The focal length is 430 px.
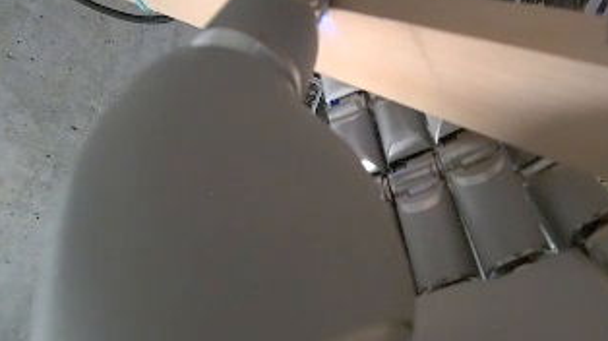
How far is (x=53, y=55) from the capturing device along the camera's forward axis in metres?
0.933

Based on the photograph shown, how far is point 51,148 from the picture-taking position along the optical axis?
0.985 metres

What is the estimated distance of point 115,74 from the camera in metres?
0.987

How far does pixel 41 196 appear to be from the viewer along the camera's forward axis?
100.6 centimetres

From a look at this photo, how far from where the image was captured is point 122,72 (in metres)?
0.993

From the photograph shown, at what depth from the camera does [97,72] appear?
3.193 feet
